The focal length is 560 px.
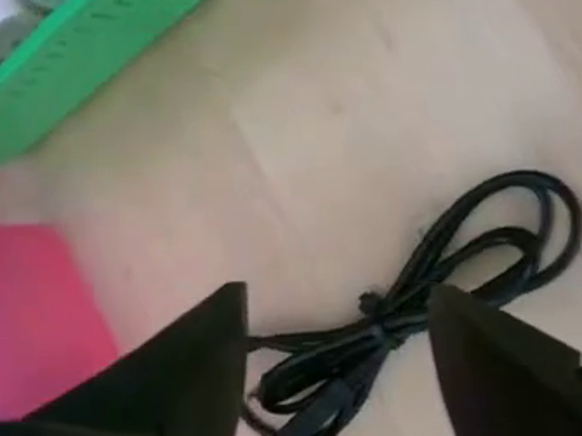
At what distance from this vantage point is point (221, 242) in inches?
7.98

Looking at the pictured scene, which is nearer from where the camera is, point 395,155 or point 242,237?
point 395,155

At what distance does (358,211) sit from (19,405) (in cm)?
12.3

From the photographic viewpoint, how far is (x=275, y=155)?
0.190 m

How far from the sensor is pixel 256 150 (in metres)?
0.193

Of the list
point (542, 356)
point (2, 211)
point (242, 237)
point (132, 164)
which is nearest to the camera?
point (542, 356)

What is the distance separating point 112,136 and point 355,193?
0.105 metres

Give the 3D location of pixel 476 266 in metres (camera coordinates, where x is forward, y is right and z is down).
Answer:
(0.158, 0.052, 0.014)

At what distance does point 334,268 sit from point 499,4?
92mm

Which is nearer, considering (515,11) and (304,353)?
(515,11)

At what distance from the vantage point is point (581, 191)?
0.148 m

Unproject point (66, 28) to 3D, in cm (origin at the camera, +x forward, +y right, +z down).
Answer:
(16.2, -6.5, -5.5)

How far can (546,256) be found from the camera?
0.500ft

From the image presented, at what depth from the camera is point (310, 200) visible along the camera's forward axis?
0.607ft

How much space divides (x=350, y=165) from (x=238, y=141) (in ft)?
0.138

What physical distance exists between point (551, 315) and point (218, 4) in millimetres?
146

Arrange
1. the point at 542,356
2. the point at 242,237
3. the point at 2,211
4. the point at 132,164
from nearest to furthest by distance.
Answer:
the point at 542,356 < the point at 242,237 < the point at 132,164 < the point at 2,211

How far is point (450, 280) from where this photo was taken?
6.38 inches

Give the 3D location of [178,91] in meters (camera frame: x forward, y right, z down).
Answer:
(0.206, -0.041, -0.046)

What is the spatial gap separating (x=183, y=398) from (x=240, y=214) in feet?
0.448

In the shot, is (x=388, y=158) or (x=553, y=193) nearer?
(x=553, y=193)

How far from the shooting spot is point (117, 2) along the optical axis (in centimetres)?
16.3

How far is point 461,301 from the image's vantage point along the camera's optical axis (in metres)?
0.094
